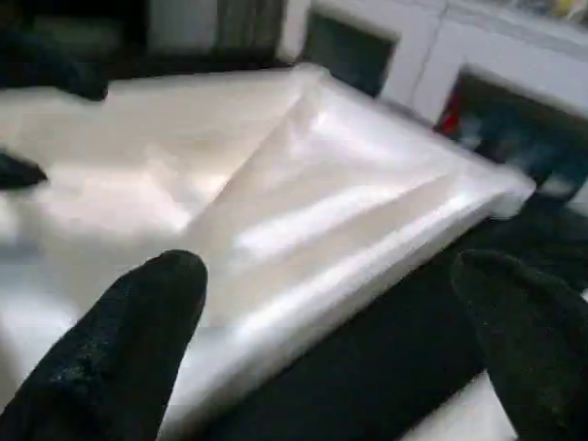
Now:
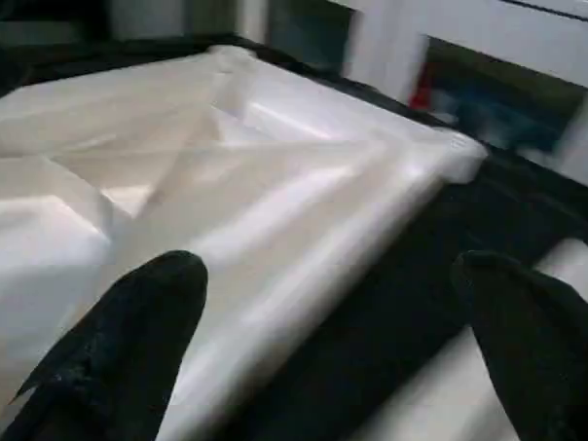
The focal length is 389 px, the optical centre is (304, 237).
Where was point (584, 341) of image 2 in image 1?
on the gripper
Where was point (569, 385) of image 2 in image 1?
on the gripper
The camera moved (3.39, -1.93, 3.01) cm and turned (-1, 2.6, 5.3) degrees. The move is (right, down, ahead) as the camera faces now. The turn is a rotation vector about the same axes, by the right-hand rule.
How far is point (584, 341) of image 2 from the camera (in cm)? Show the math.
Same point in image 1: it moves with the camera, so can't triangulate
Depth: about 7.0 cm
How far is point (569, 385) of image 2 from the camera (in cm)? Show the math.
Same point in image 1: it moves with the camera, so can't triangulate
Depth: about 7.1 cm
